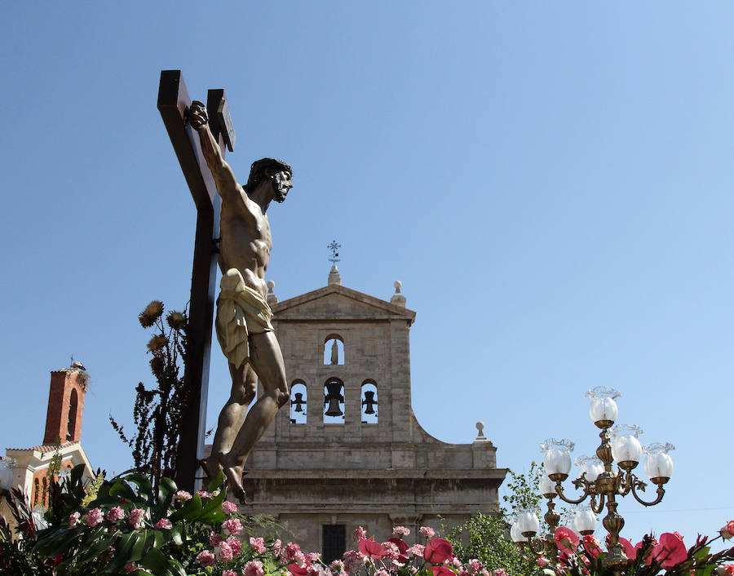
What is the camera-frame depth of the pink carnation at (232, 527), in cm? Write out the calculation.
Edges: (221, 527), (243, 527)
True size across the view ≈ 8.9 cm
Apparent size = 243 − 221 = 22 px
Focal length ≈ 850 px
Distance = focal length × true size ÷ apparent size = 850 × 8.9 ÷ 22 = 343.9 cm
